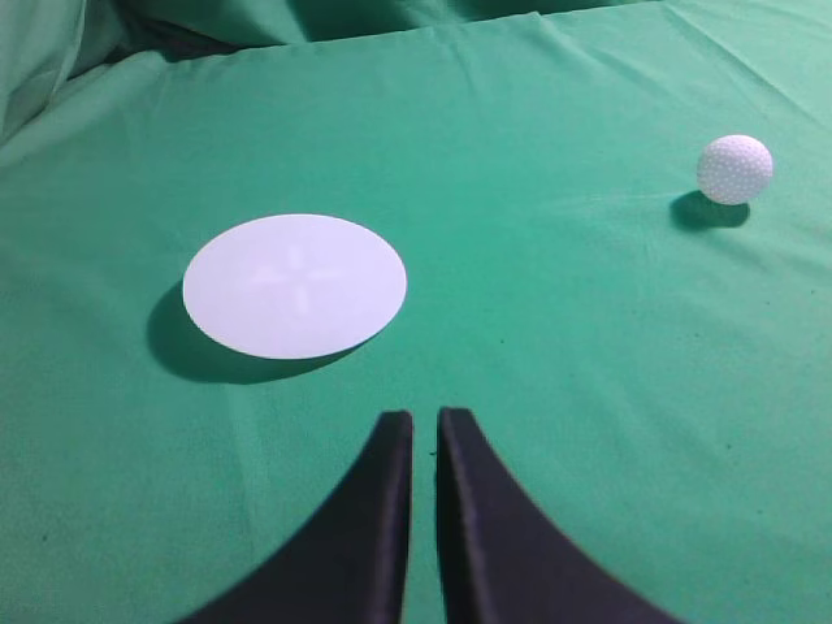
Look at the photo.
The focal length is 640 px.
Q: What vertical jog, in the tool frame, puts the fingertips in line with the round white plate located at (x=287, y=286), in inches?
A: down 1.9
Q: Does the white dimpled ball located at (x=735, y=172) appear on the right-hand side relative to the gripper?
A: Yep
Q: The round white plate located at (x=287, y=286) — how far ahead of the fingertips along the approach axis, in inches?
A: 8.6
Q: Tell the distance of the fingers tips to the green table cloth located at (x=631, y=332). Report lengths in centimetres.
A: 21.3
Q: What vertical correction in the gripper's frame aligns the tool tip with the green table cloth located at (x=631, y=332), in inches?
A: down 2.2
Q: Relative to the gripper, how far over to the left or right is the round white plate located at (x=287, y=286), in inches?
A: left 2.9
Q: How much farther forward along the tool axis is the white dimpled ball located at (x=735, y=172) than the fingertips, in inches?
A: 9.9
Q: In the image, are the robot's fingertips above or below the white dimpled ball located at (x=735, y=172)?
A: Below
